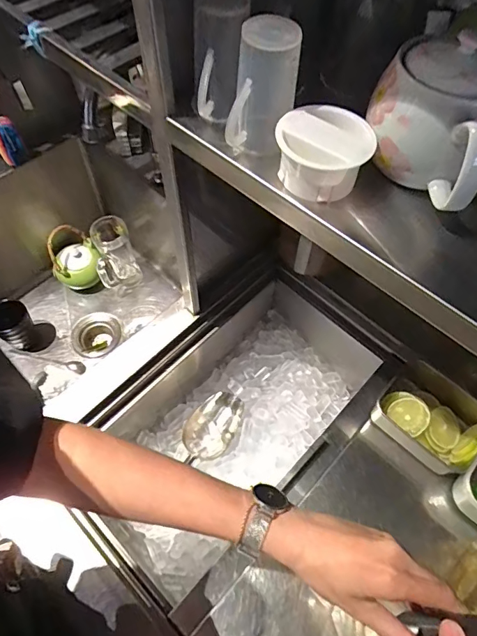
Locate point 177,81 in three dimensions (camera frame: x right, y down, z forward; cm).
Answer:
(-5.3, -20.4, 37.8)

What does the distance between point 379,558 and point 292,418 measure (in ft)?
1.532

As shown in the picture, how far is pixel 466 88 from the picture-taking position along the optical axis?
282 millimetres

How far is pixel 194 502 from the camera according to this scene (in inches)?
13.70

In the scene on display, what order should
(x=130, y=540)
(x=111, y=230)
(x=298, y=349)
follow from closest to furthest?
(x=130, y=540)
(x=298, y=349)
(x=111, y=230)

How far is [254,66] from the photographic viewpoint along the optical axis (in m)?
0.306

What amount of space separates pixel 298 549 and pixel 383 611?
0.075m

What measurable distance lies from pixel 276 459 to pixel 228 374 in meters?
0.200

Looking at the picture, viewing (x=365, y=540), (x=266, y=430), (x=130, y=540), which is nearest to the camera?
(x=365, y=540)

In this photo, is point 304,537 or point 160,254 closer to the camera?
point 304,537

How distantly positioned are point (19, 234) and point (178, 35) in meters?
0.924

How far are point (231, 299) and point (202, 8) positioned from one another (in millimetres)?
458

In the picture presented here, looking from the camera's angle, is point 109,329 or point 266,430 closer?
point 266,430

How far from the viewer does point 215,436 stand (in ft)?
2.560

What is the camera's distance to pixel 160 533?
674 millimetres

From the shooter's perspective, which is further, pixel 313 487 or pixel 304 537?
pixel 313 487

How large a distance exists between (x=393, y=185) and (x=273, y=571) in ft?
1.491

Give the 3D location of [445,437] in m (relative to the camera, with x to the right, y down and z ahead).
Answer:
(0.283, 0.163, 0.595)

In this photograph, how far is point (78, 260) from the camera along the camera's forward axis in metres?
1.036

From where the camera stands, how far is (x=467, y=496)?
559 mm

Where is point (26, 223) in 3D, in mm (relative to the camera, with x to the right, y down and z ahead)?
(-534, -238, 1099)

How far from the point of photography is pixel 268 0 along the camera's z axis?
0.350 meters

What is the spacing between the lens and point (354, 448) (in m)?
0.608
